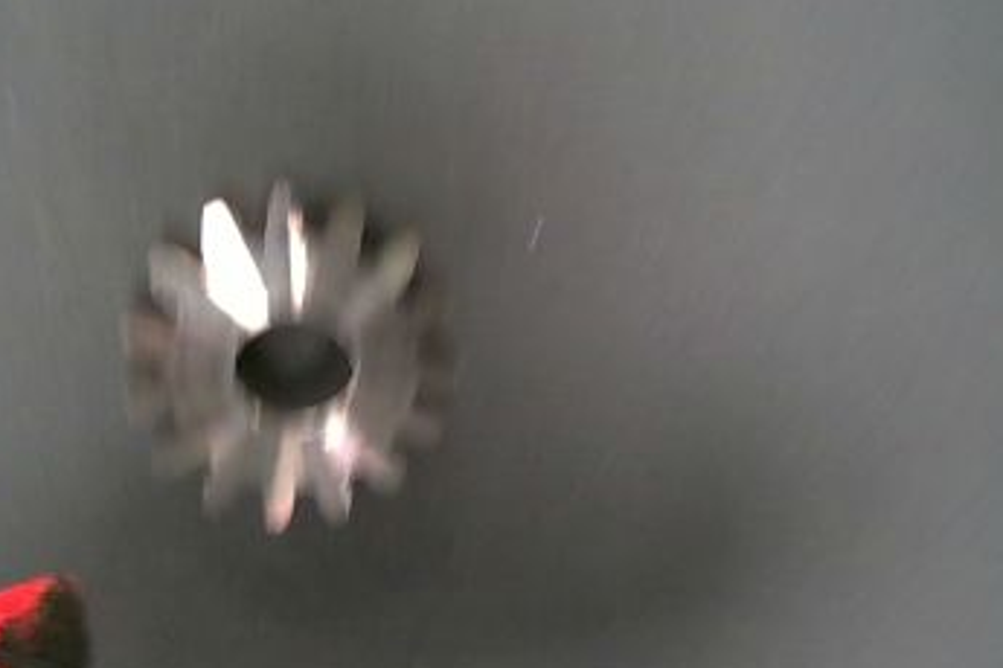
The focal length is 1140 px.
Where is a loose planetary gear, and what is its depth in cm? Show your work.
Location: (292, 361)
Edges: (266, 215), (304, 494)
Apparent size = √((304 - 266)² + (494 - 215)²) = 282 px
Actual size ≈ 3.8 cm
Depth = focal length · actual size / apparent size = 1140 · 3.8 / 282 = 15.4 cm
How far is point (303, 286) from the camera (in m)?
0.143
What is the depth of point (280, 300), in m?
0.143
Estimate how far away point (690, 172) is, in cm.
17.4
